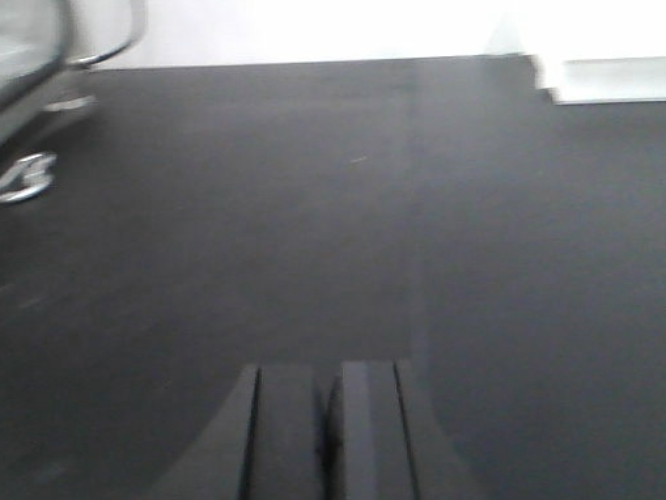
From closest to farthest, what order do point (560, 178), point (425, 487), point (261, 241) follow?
point (425, 487) < point (261, 241) < point (560, 178)

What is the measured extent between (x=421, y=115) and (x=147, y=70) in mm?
438

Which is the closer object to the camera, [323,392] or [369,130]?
[323,392]

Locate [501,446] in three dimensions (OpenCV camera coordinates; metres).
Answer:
(0.077, 0.090, 0.297)

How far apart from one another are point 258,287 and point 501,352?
16.0 centimetres

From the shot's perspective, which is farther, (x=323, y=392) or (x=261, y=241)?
(x=261, y=241)

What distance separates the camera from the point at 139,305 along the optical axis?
0.413 metres

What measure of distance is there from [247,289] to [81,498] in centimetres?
16.6

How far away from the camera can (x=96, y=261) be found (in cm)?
46.5

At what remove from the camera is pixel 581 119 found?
2.088 ft

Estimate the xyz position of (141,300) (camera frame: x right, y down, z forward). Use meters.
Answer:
(-0.123, 0.033, 0.417)

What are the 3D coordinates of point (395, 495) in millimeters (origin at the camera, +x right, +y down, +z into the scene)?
(8, 31, 81)

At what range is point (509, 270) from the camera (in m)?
0.421

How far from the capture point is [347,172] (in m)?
0.570

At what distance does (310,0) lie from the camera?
85.3cm

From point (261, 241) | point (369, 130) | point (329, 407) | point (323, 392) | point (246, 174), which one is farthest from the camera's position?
point (369, 130)

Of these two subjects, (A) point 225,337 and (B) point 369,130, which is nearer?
(A) point 225,337

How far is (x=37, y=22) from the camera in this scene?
736mm

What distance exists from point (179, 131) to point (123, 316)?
0.330 metres

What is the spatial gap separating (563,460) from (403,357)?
9.6cm

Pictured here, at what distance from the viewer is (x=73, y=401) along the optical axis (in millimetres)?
342

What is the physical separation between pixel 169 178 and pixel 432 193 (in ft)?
0.774

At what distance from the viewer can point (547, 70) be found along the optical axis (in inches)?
27.76
